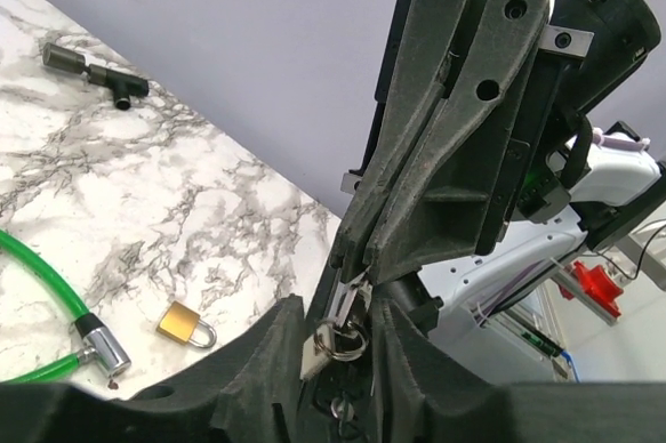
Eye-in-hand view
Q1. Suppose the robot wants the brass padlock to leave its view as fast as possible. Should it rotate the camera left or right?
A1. Right

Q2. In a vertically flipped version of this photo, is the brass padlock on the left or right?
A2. Left

